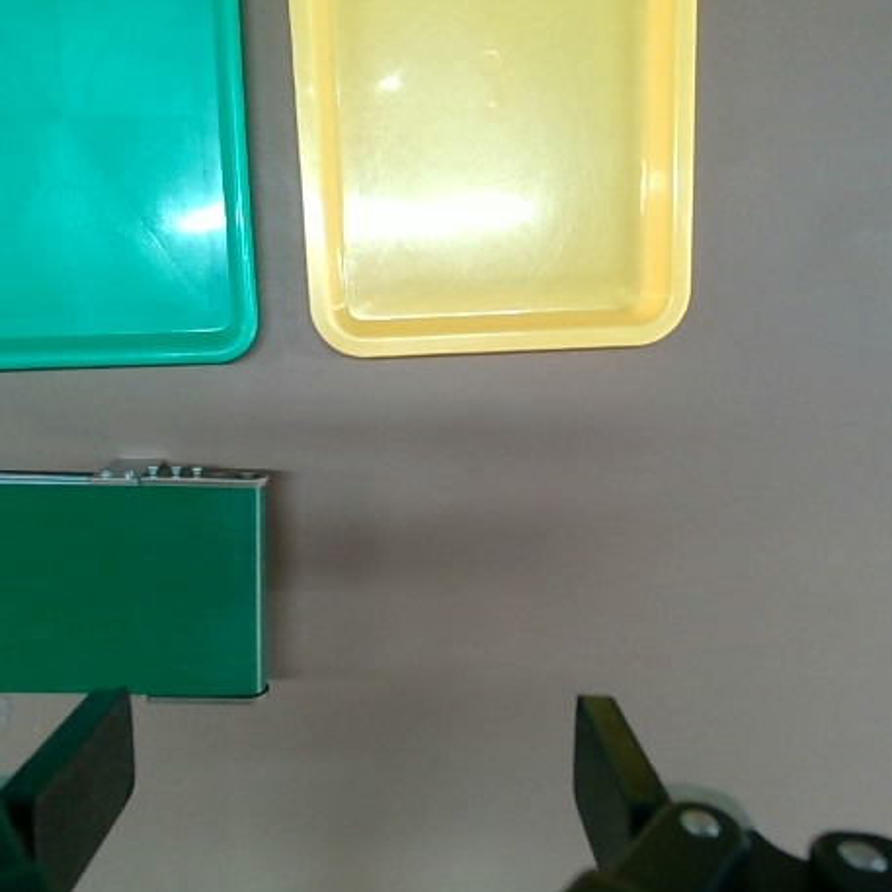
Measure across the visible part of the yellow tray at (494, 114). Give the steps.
Physical size ≈ 26.5 cm
Edge pixels: (301, 162), (691, 162)
Size in the image = 691 − 301 = 390 px
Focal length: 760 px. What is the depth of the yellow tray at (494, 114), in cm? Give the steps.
Distance from the camera = focal length × physical size / size in the image = 760 × 26.5 / 390 = 51.6 cm
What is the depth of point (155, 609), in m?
0.508
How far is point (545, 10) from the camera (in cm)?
51.1
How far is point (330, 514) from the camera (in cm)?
56.9
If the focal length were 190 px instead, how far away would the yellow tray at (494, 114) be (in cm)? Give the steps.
Distance from the camera = focal length × physical size / size in the image = 190 × 26.5 / 390 = 12.9 cm
